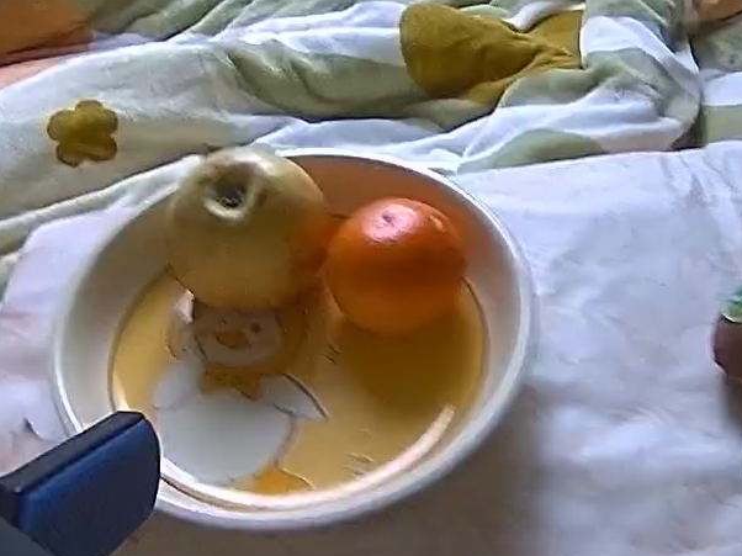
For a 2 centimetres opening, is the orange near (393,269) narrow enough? no
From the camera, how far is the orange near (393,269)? 35.7 centimetres
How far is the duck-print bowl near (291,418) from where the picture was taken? 35.0 centimetres
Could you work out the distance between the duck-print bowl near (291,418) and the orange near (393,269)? 7.1 centimetres
